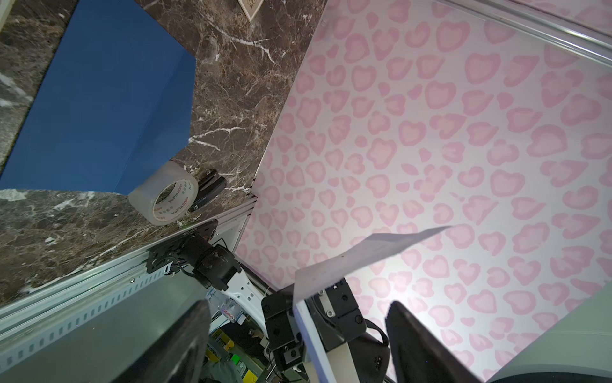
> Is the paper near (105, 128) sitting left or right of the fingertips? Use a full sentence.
To reach the paper near (105, 128), the hand has to go left.
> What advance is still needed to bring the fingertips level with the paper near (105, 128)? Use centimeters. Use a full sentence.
Moving straight along its axis, the tool tip reaches the level of the paper near (105, 128) after 20.5 cm.
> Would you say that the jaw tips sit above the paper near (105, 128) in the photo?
No.
